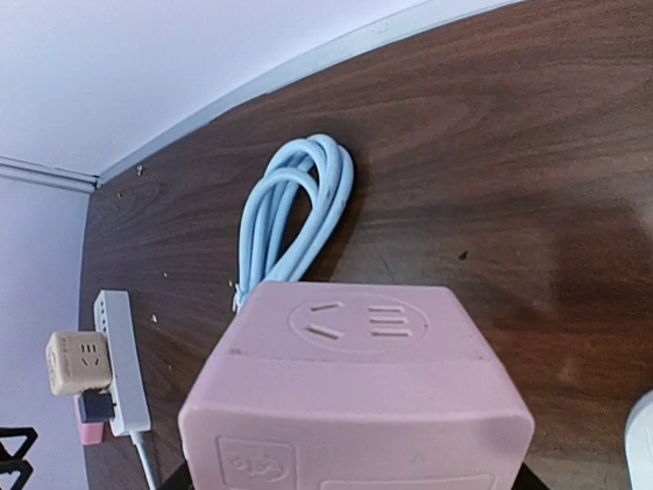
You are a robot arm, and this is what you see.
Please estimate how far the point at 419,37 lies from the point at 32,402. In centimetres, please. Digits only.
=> 77.4
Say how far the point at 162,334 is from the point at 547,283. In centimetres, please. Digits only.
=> 31.9
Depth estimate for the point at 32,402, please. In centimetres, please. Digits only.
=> 52.9
